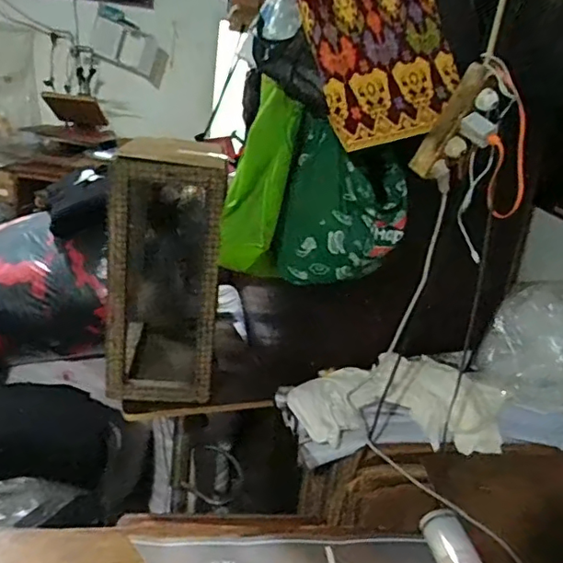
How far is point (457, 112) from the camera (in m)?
0.940
